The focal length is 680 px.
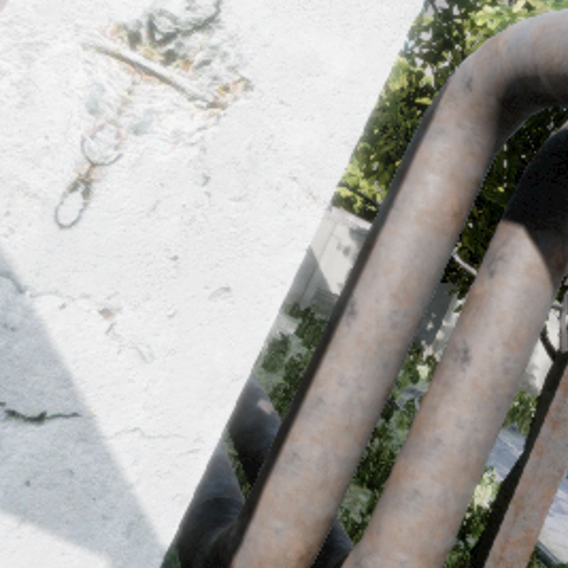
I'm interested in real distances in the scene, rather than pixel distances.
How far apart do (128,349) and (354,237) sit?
20.2 metres

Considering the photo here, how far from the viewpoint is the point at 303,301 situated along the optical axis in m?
23.6

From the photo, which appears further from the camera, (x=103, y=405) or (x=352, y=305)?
(x=352, y=305)

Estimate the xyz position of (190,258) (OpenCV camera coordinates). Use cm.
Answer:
(-47, -16, 363)

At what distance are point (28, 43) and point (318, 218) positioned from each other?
1680mm

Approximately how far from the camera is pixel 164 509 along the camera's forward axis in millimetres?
3950

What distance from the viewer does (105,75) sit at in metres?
3.28

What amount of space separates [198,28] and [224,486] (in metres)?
3.99

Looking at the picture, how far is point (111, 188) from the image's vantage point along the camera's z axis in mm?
3433

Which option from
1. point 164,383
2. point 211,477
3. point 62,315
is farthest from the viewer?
point 211,477

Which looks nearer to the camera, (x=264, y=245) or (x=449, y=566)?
(x=264, y=245)

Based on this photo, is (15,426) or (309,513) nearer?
(15,426)

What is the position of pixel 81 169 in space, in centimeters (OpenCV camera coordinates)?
(-96, -58, 337)

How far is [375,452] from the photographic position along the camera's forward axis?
12.7m

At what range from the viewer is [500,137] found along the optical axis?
14.2 feet

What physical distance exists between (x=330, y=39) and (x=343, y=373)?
2154 millimetres

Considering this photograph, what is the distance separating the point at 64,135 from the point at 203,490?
3.59 metres

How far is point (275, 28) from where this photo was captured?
3.41m

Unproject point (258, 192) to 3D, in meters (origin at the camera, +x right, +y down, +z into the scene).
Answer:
(-0.13, -0.50, 3.63)

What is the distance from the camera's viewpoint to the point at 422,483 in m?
5.00

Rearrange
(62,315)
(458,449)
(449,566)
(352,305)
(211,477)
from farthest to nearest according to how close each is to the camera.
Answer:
1. (449,566)
2. (211,477)
3. (458,449)
4. (352,305)
5. (62,315)

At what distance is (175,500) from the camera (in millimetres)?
3954

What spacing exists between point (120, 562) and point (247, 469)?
147 inches
